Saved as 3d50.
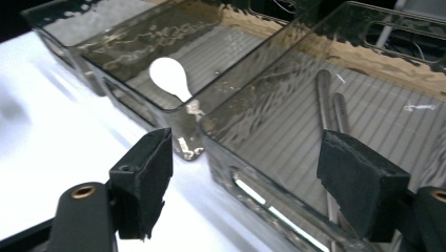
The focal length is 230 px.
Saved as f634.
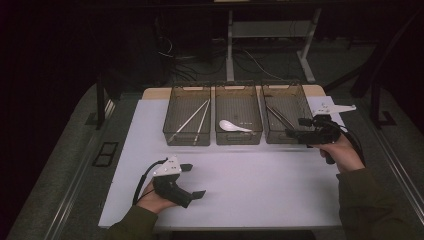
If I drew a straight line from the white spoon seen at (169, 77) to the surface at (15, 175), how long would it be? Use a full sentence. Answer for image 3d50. A string stretched from the white spoon seen at (169, 77) to the surface at (15, 175) would measure 201 mm.
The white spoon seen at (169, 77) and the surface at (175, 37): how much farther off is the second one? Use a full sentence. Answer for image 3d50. Behind the white spoon seen at (169, 77), at a greater camera distance, sits the surface at (175, 37), by 52 mm.
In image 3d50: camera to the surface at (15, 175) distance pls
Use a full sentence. The camera is separated from the surface at (15, 175) by 244 mm.
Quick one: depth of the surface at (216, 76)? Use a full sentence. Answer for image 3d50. The scene depth at the surface at (216, 76) is 319 mm.
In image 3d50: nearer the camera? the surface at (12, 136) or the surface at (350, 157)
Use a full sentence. Measured from the camera, the closer of the surface at (12, 136) and the surface at (350, 157) is the surface at (350, 157).
